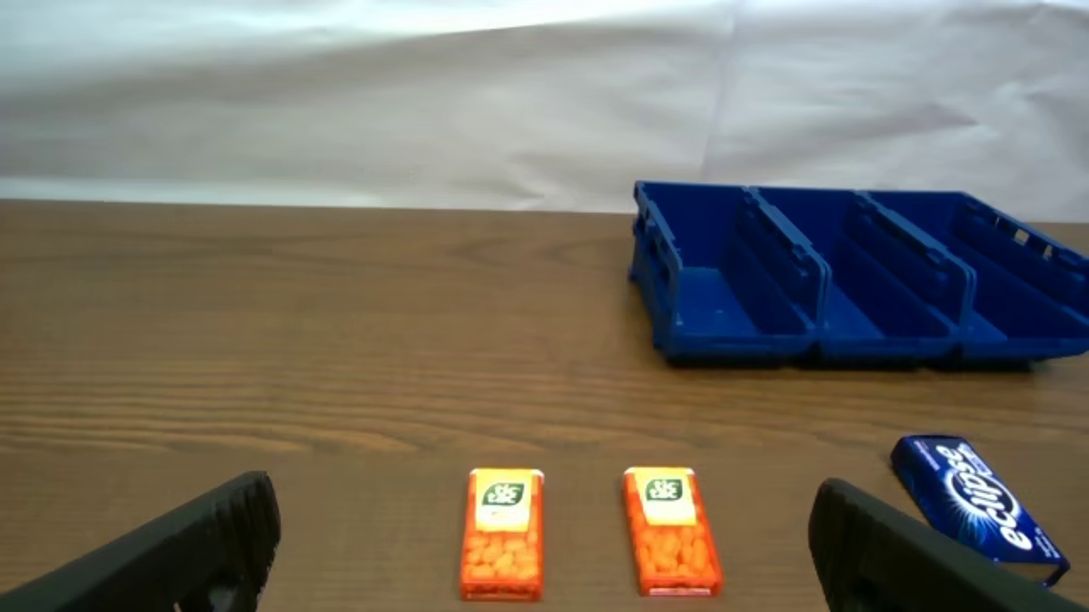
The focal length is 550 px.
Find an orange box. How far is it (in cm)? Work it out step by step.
Pixel: (678, 568)
Edges: (633, 538), (708, 525)
Span in the image = sqrt((708 - 633)^2 + (538 - 525)^2) = 76 px
Actual span: about 3.7 cm
Depth = focal length * actual span / span in the image = 550 * 3.7 / 76 = 26.8 cm
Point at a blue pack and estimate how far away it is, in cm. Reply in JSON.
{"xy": [974, 510], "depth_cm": 26.5}
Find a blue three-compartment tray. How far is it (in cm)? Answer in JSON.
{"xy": [785, 274], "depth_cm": 39.3}
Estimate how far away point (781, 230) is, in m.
0.392
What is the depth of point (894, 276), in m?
0.421
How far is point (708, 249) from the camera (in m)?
0.496
